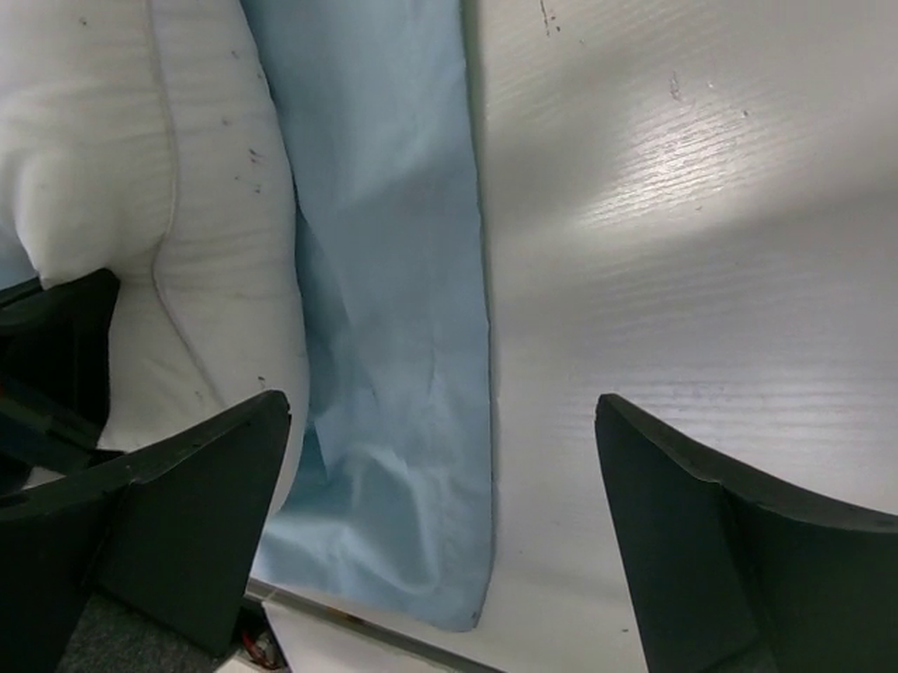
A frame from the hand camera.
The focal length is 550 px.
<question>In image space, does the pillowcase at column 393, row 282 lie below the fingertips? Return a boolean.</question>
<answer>False</answer>
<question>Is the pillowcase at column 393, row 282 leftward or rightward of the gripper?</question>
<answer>Left</answer>
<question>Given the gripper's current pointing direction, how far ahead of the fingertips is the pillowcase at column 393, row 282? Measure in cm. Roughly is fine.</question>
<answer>Approximately 12 cm</answer>
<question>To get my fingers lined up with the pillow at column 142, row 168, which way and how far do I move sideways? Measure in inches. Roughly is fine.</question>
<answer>Left 5 in</answer>
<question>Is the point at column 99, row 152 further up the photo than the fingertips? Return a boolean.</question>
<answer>True</answer>
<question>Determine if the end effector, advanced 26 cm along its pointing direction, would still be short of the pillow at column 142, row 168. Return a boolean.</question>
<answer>False</answer>
